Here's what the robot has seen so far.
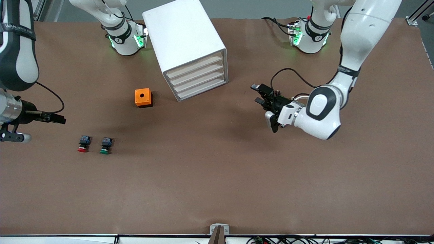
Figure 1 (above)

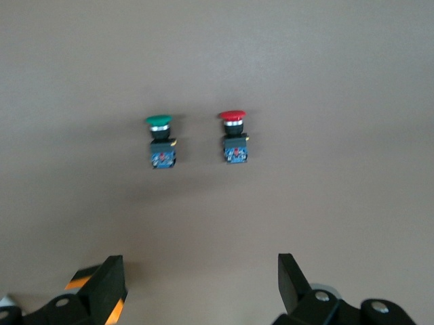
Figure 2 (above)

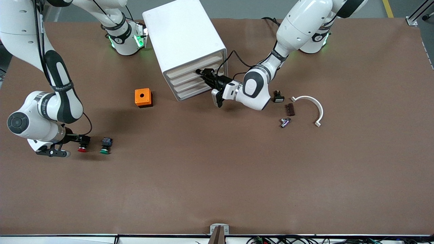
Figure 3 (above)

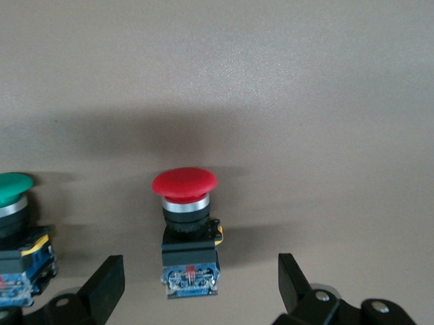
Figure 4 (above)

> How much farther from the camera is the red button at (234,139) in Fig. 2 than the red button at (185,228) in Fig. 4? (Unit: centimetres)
23.7
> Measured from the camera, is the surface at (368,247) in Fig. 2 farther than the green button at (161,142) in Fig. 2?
Yes.
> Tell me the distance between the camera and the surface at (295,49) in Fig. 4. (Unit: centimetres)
16.2
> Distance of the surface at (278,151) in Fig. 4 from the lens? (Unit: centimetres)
17.7
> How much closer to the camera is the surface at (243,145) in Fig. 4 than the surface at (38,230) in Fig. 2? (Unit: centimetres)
27.8
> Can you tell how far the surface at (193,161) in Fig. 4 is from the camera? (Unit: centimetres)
17.5
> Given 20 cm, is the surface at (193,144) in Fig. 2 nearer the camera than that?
No.
